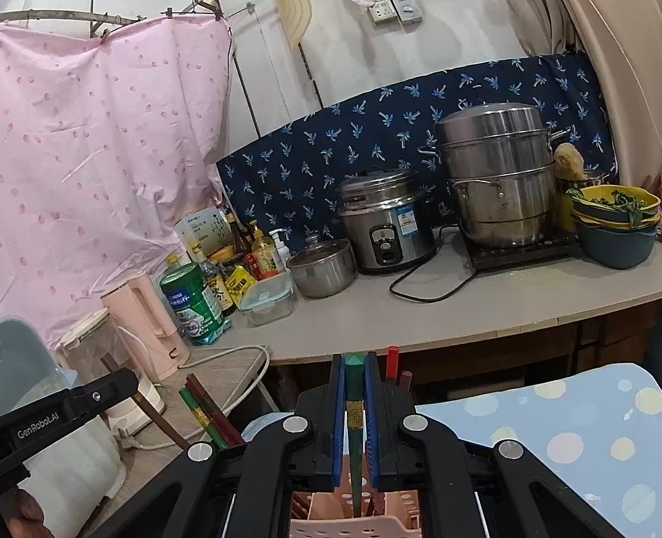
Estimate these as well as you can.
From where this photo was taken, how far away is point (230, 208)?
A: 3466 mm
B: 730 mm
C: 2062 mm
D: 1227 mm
D: 1227 mm
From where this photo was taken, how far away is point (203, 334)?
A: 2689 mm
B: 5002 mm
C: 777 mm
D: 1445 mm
C: 777 mm
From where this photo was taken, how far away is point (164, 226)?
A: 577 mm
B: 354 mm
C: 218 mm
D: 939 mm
D: 939 mm
